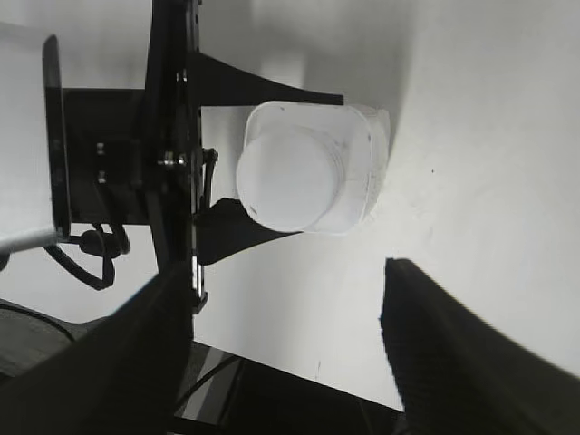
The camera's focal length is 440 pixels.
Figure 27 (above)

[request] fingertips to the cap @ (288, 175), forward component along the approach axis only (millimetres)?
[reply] 59 millimeters
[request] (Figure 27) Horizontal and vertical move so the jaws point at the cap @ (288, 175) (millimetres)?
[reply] right: 2 millimeters / up: 12 millimeters
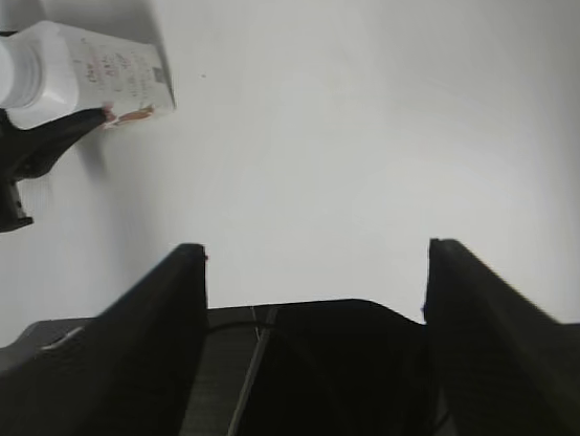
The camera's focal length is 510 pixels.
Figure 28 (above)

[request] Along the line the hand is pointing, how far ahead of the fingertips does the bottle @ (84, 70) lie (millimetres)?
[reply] 209 millimeters
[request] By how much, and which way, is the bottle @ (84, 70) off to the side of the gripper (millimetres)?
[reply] left: 134 millimeters
